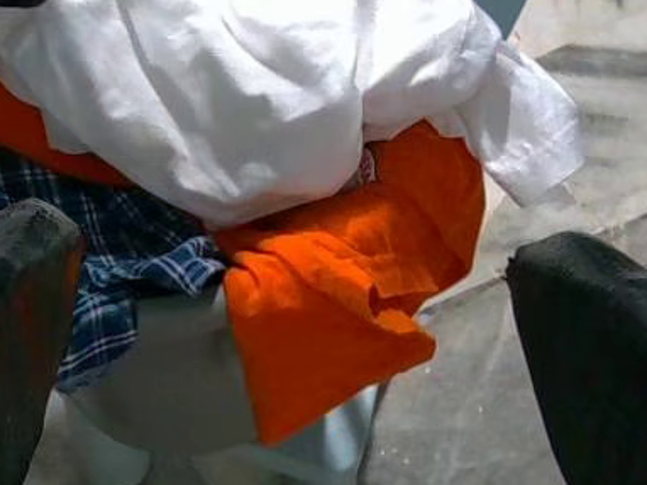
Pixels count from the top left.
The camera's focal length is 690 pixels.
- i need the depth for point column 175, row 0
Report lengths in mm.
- About 314 mm.
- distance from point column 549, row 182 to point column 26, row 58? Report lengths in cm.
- About 24.7 cm.
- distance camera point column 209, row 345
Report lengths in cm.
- About 32.1 cm.
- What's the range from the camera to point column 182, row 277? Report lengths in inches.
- About 11.1 in.
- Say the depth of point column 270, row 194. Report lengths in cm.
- About 31.1 cm.
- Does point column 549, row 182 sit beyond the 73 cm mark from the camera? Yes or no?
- No.
